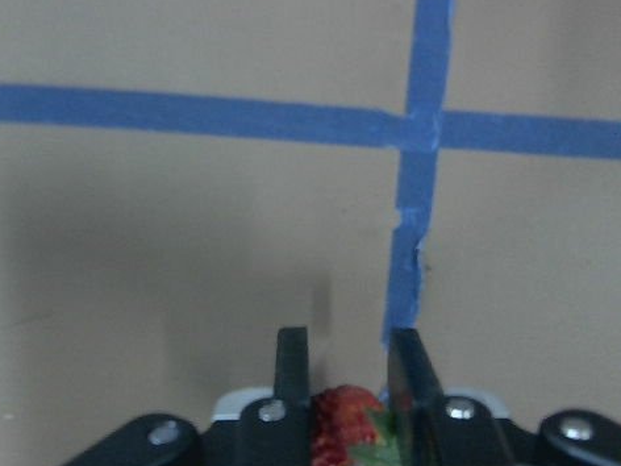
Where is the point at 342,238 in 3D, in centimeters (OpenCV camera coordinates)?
(0.9, 0.2, 16.5)

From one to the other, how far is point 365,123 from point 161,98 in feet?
0.171

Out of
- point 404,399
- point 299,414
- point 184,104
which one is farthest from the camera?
point 184,104

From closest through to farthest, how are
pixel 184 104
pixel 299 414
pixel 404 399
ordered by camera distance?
pixel 299 414 < pixel 404 399 < pixel 184 104

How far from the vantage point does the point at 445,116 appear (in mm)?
157

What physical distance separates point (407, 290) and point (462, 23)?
0.070 m

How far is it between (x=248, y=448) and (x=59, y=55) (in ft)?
0.358

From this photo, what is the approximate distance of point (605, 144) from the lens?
158 mm

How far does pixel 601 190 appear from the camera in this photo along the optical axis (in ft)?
0.529

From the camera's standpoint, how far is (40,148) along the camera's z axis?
15.9 centimetres

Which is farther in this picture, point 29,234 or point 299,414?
point 29,234

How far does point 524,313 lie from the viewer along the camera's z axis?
0.170 meters

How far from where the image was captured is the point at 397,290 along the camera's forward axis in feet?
0.553

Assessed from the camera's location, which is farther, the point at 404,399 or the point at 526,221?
the point at 526,221

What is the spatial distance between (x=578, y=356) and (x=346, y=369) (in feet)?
0.213

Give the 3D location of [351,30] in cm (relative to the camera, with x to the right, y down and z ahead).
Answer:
(1.0, -5.0, 15.1)

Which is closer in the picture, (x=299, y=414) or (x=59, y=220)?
(x=299, y=414)

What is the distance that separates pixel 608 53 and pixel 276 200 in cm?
9.1

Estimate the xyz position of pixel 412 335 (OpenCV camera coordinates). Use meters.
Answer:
(0.025, 0.025, 0.151)

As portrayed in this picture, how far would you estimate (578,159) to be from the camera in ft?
0.522

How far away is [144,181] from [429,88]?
7.7 cm

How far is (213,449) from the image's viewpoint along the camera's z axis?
0.345ft

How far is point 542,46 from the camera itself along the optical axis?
15.2 centimetres
